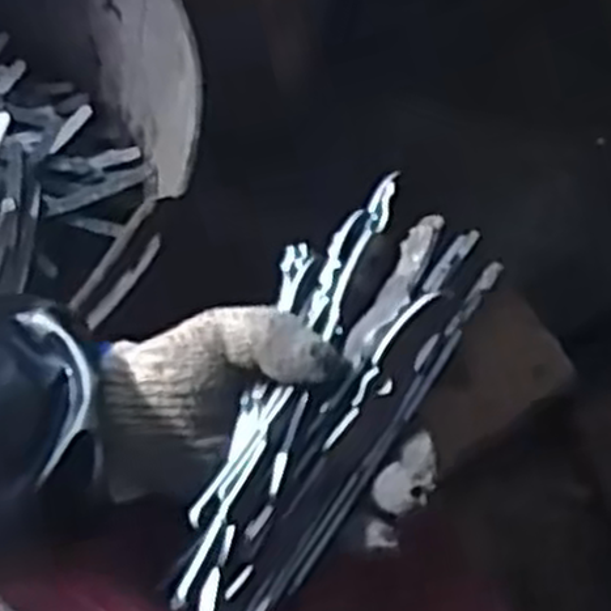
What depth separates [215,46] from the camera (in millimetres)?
922

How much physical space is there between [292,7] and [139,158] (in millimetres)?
201

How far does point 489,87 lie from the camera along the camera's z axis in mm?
1055

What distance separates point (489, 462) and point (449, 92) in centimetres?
38.7

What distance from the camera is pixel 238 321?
440 millimetres

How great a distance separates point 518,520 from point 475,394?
0.397 feet

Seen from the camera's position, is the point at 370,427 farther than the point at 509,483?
No

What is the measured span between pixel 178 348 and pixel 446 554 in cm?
54.8

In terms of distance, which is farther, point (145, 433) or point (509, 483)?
point (509, 483)

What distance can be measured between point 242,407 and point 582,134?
0.719 meters

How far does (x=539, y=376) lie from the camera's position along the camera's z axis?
0.920 meters

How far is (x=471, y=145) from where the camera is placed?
1.085m

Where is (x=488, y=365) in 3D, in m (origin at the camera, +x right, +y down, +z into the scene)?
(0.166, 0.055, 0.916)

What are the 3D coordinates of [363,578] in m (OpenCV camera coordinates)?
(0.053, 0.252, 0.925)

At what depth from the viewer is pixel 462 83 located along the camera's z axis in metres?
1.056

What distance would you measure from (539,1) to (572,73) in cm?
8.1

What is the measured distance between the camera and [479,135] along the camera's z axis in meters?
1.079

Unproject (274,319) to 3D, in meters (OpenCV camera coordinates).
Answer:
(-0.013, 0.007, 0.434)

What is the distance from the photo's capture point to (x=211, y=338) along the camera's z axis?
44.1cm

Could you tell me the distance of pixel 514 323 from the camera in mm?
926

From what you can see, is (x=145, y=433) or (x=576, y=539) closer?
(x=145, y=433)
